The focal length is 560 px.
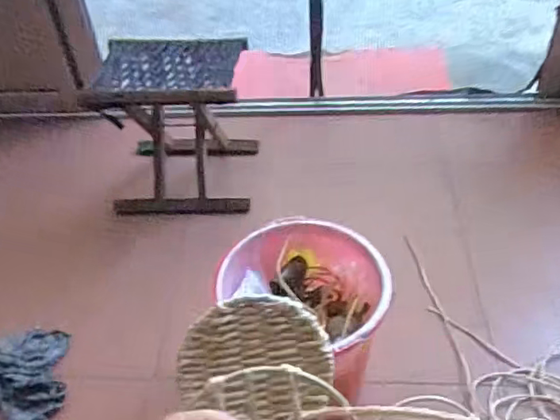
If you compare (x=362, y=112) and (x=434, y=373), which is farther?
(x=362, y=112)

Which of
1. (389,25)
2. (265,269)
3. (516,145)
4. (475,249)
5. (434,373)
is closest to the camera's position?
(265,269)

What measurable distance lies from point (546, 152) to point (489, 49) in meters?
0.631

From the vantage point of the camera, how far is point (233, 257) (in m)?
0.823

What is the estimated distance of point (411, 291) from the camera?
1100mm

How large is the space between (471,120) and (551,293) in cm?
51.2

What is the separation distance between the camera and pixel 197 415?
270 millimetres

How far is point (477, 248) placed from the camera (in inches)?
44.58

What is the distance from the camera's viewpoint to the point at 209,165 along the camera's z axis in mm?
1288

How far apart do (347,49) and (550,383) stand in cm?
144.1

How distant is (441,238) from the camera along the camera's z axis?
1.146 meters

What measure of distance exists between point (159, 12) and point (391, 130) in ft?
4.512

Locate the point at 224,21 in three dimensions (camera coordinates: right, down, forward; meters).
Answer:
(-0.227, -0.777, 2.319)

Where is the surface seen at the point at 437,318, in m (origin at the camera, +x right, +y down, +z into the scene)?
(0.288, 0.199, 1.031)

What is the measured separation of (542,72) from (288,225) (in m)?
0.903

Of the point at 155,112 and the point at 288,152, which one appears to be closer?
the point at 155,112

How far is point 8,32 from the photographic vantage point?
54.84 inches

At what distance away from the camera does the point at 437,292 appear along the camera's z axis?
1.055m

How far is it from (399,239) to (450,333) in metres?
0.244

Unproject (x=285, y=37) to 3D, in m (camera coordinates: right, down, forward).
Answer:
(0.020, -0.675, 2.207)

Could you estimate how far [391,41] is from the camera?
6.732 ft

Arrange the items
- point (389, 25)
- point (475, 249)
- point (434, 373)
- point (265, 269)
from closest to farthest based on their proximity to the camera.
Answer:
1. point (265, 269)
2. point (434, 373)
3. point (475, 249)
4. point (389, 25)

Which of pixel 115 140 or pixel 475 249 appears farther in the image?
pixel 115 140
